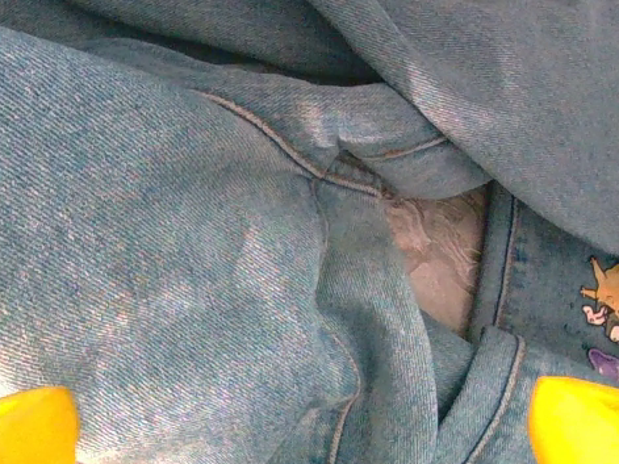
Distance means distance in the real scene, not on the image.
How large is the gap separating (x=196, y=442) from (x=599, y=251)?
0.788ft

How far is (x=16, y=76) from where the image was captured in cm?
11.4

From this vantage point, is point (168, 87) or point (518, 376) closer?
point (168, 87)

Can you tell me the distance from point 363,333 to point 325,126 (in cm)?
7.4

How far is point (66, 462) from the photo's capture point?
9.0 centimetres

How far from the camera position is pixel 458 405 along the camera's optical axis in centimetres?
21.9

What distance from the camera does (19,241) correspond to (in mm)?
119

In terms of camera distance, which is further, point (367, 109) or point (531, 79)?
point (531, 79)

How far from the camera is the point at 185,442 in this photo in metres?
0.164

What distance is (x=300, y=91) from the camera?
16.6 centimetres

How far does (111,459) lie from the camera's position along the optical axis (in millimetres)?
156

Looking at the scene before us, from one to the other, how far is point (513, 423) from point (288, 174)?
0.145 meters

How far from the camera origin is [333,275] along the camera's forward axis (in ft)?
0.613

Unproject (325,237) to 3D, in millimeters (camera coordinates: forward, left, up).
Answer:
(187, -6, -2)

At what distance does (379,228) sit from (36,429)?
5.71 inches

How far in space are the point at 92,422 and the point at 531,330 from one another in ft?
0.709

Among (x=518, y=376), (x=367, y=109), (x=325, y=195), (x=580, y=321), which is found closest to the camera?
(x=367, y=109)

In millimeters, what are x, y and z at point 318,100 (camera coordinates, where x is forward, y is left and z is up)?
(168, -3, 43)

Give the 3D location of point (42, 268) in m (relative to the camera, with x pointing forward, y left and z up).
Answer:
(0.124, 0.065, -0.009)

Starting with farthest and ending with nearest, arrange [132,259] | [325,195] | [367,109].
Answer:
[325,195] > [367,109] > [132,259]

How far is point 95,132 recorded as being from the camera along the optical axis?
12.5 centimetres

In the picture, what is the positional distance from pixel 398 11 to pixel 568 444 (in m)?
0.164

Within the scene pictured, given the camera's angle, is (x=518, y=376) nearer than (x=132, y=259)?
No
